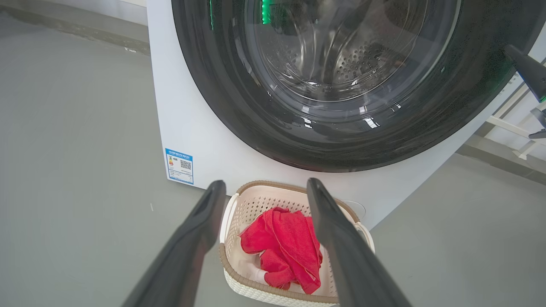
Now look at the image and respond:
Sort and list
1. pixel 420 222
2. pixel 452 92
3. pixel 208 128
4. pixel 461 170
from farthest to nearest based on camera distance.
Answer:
pixel 461 170, pixel 420 222, pixel 208 128, pixel 452 92

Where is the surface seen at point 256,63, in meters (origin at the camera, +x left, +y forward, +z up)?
(0.029, 0.341, 0.140)

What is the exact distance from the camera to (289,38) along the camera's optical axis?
0.329 m

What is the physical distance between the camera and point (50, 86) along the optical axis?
27.98 inches

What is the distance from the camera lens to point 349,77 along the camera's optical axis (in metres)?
0.352

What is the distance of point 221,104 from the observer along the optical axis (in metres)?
0.354

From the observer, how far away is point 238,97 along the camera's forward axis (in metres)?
0.347

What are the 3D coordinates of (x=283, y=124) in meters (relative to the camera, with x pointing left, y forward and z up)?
(-0.019, 0.380, 0.043)

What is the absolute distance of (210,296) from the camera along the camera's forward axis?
0.403 m

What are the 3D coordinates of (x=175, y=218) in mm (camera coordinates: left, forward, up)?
(239, 499, -172)

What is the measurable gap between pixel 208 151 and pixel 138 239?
24.6cm

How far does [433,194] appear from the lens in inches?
33.06

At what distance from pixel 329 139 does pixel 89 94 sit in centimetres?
87.1

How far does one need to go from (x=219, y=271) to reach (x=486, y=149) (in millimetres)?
1656

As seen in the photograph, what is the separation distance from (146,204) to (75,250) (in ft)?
0.511

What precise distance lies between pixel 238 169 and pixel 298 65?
0.892ft

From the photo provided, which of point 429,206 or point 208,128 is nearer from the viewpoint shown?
point 208,128

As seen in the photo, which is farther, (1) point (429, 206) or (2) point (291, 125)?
(1) point (429, 206)

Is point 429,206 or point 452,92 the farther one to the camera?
point 429,206

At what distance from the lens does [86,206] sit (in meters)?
0.469

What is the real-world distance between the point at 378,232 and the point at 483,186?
2.696 ft

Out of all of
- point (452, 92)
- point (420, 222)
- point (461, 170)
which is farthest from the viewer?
point (461, 170)

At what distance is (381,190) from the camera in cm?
47.1
